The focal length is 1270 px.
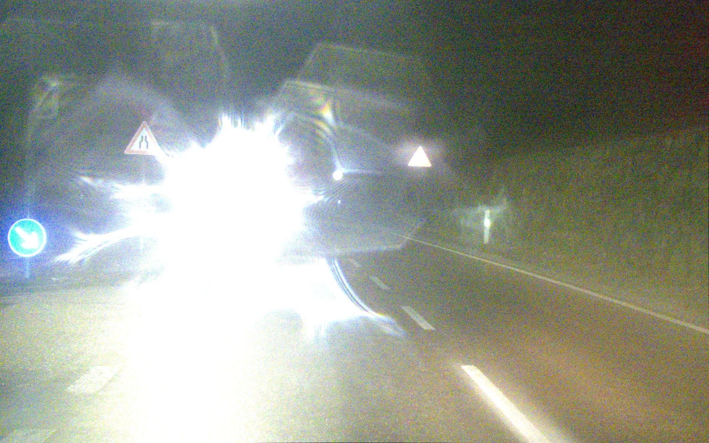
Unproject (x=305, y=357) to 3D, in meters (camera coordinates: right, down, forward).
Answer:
(-0.43, 1.30, 11.76)

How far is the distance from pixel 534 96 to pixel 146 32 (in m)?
23.1

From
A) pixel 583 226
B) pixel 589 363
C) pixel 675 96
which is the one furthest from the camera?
pixel 675 96

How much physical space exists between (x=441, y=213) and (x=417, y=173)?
66.8 inches

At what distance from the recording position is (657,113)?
34450 mm

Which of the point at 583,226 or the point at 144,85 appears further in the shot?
the point at 144,85

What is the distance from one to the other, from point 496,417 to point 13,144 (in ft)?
44.3

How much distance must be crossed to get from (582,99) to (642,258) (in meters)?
20.5

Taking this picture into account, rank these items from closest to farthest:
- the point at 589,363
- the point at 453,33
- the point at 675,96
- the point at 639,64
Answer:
the point at 589,363 → the point at 675,96 → the point at 639,64 → the point at 453,33

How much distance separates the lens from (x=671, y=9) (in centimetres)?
3182

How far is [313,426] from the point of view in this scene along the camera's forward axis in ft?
27.9

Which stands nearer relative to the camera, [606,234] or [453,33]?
[606,234]

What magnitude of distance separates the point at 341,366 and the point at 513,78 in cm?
4147

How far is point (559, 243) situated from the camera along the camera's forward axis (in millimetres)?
27363

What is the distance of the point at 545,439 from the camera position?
318 inches

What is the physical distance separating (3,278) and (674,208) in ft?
35.4

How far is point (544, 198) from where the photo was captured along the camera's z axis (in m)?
29.7

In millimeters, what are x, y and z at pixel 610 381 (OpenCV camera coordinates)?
(2151, 1360, 10551)

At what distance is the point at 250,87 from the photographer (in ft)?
92.7

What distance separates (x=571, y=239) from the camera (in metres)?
26.7

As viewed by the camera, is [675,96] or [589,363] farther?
[675,96]

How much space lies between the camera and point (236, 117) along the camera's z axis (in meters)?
28.4

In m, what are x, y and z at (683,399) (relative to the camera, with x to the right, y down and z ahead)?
(2.51, 1.38, 9.60)
